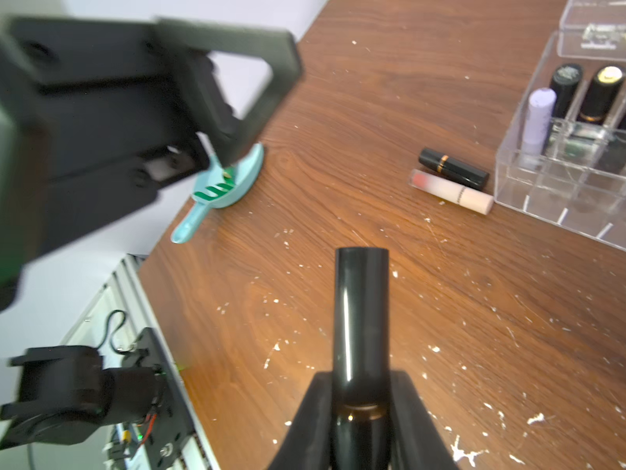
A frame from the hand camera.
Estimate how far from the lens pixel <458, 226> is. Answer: 0.268 meters
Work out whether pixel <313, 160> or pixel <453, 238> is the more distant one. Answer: pixel <313, 160>
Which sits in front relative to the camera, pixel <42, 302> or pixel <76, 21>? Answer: pixel <76, 21>
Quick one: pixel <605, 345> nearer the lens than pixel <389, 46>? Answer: yes
